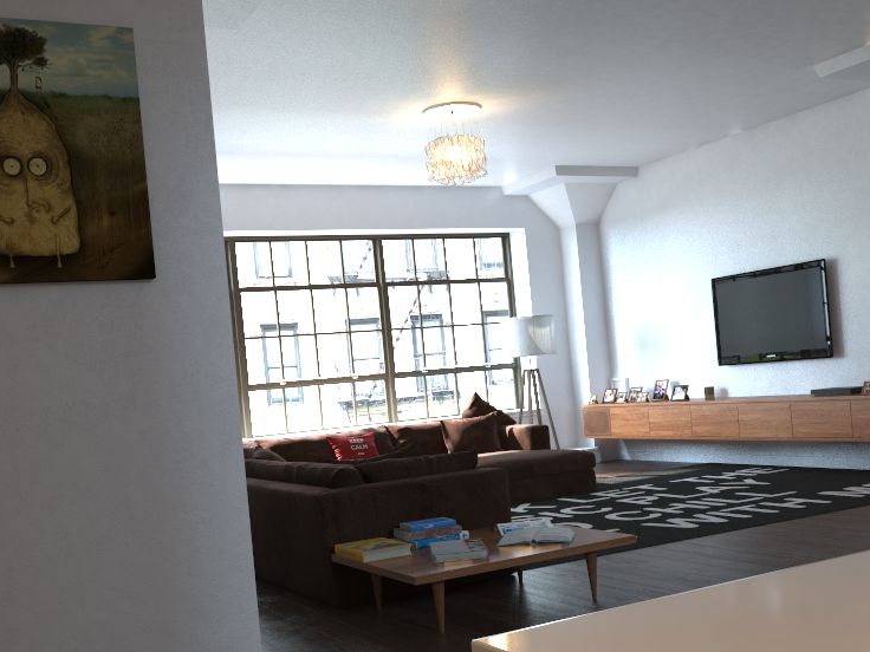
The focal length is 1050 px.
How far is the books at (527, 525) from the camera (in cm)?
510.1
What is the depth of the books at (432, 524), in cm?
493.0
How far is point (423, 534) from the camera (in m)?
4.913
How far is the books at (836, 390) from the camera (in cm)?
845.5
